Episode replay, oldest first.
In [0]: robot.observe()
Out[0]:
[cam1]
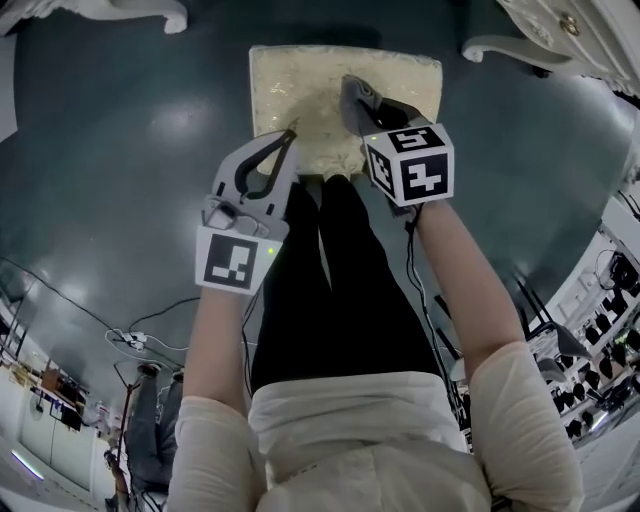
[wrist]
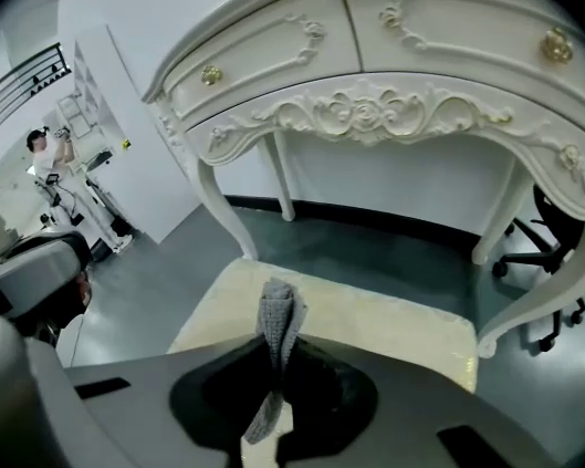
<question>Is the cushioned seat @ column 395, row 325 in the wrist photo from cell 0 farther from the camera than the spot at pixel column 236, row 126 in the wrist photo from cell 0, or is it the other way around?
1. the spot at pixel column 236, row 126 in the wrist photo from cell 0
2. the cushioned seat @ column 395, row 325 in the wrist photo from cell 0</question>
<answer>1</answer>
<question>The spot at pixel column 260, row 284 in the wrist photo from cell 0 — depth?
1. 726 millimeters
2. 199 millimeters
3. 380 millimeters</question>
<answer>2</answer>
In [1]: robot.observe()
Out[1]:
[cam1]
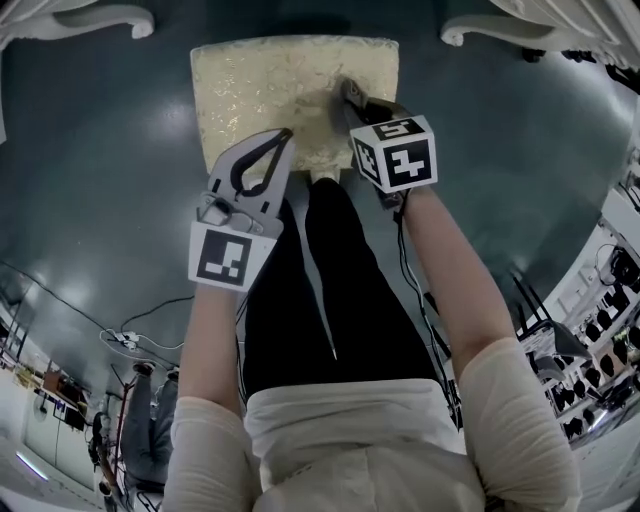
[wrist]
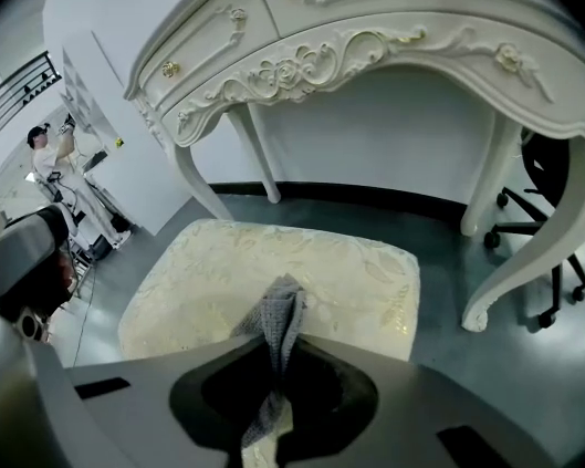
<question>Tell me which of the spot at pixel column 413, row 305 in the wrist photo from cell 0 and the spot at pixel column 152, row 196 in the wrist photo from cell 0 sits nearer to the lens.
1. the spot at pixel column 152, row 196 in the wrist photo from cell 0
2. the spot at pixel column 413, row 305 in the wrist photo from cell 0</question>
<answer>2</answer>
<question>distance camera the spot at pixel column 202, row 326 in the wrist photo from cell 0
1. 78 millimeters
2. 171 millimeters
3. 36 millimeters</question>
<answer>2</answer>
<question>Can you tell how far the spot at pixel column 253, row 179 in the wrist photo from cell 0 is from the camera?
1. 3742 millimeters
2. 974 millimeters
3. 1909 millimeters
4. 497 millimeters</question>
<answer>2</answer>
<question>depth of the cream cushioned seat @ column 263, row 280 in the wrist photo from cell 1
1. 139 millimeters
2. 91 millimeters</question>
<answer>1</answer>
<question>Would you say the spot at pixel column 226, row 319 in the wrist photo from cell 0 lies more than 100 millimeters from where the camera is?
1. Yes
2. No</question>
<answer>1</answer>
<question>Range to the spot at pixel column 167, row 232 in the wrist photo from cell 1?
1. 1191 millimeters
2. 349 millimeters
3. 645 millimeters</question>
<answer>1</answer>
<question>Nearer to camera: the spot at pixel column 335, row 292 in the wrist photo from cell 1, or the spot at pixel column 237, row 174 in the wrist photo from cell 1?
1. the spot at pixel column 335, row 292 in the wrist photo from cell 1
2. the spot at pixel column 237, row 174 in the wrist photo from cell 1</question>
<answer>1</answer>
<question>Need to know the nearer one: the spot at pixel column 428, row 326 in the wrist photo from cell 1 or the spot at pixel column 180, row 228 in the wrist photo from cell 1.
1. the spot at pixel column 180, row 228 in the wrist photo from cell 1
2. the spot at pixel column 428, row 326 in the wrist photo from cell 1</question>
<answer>2</answer>
